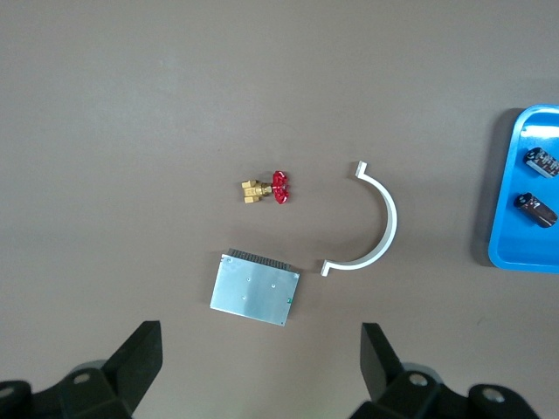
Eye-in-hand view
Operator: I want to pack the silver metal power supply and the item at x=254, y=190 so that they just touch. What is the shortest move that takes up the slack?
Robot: 8.1cm.
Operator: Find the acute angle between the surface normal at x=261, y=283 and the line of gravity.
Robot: 0°.
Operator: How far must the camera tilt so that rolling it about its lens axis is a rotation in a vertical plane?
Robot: 80°.
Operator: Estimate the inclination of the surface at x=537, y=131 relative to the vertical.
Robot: 89°.
